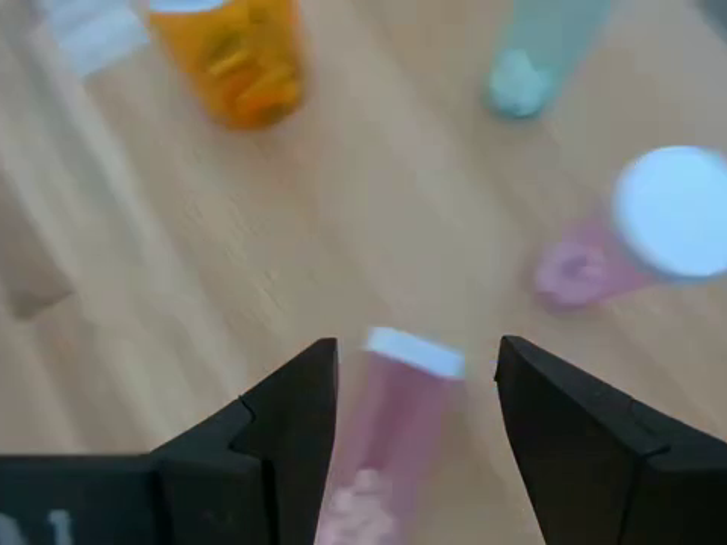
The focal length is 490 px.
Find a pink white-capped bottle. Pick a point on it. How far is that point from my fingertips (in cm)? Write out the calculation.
Where the fingertips would meet: pixel (422, 356), depth ≈ 10.9 cm
Pink white-capped bottle: pixel (391, 417), depth ≈ 27.4 cm
Forward = object depth - fingertip depth = 27.4 - 10.9 = 16.5 cm
Right of the fingertips ≈ -0.1 cm
Down from the fingertips ≈ 6.2 cm
Total distance = √(forward² + right² + down²) = √(16.5² + (-0.1)² + 6.2²) = 17.6 cm
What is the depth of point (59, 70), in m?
0.32
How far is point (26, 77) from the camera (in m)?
0.32
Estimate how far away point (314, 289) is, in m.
0.29
